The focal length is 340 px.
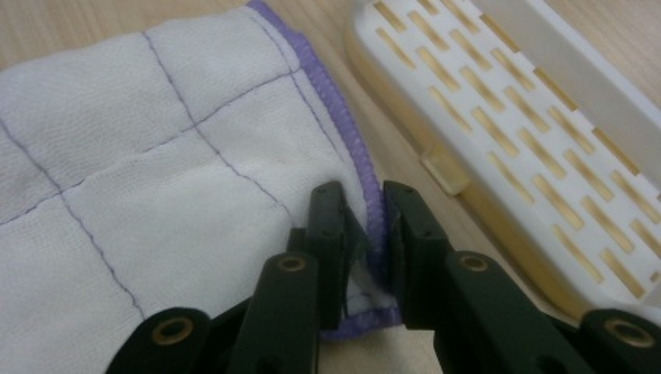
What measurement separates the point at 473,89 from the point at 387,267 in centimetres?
7.8

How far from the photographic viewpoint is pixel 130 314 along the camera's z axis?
8.3 cm

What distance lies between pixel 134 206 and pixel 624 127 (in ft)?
0.541

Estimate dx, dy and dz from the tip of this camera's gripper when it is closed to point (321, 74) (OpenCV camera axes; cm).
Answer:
(-1.1, -4.6, 0.0)

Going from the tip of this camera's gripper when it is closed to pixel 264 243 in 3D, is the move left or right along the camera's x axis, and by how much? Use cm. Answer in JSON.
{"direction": "left", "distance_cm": 2.6}

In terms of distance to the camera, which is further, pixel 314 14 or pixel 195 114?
pixel 314 14

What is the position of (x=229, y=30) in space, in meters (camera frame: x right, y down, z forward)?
(-0.034, -0.054, 0.114)

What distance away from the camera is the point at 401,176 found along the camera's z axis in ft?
0.406

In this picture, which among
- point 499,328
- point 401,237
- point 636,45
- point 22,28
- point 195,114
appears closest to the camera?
point 499,328

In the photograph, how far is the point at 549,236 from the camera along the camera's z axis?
108 mm

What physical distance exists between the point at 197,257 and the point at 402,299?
0.054 meters

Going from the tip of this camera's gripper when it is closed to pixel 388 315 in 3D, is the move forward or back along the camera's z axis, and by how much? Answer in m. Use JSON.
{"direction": "back", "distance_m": 0.022}

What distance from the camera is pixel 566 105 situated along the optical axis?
0.129 m

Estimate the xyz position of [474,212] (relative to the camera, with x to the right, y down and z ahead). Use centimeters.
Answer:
(5.3, 0.9, 12.2)

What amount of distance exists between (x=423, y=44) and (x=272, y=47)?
5.8 centimetres

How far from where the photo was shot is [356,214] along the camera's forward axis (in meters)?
0.094

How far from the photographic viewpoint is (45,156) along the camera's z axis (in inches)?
4.23

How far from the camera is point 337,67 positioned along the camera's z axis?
13.6 centimetres

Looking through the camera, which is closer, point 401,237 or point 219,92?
point 401,237

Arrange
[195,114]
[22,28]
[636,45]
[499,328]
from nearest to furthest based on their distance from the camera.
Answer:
[499,328] → [195,114] → [22,28] → [636,45]

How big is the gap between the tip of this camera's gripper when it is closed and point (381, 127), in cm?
3.8

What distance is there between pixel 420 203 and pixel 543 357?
0.046 meters

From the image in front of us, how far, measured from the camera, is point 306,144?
0.336 ft

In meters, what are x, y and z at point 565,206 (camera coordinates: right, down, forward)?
(0.080, 0.006, 0.114)

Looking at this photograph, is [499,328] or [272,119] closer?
[499,328]

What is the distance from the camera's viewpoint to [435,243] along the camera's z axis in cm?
7.4

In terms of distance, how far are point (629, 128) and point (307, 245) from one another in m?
0.126
